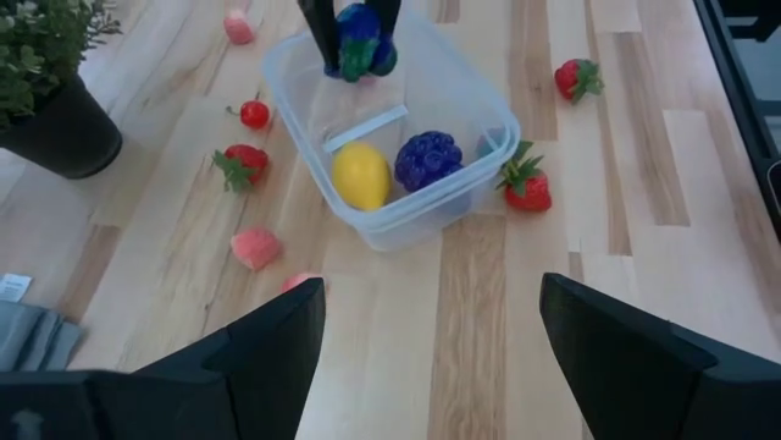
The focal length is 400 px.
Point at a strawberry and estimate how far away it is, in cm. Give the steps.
Position in the image: (576, 77)
Opposite edges: (572, 60), (584, 94)
Size in pixels = √((584 - 572)² + (94 - 60)²) = 36 px
Physical size ≈ 3.0 cm
Distance = focal length × physical size / size in pixels = 400 × 3.0 / 36 = 33.3 cm
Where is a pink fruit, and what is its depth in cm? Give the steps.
Position in the image: (256, 246)
Opposite edges: (240, 232), (270, 262)
Size in pixels = √((270 - 240)² + (262 - 232)²) = 42 px
Physical size ≈ 3.0 cm
Distance = focal length × physical size / size in pixels = 400 × 3.0 / 42 = 28.6 cm
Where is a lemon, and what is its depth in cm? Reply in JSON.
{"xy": [359, 166], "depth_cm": 28.6}
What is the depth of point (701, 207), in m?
0.291
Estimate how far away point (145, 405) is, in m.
0.042
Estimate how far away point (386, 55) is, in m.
0.253
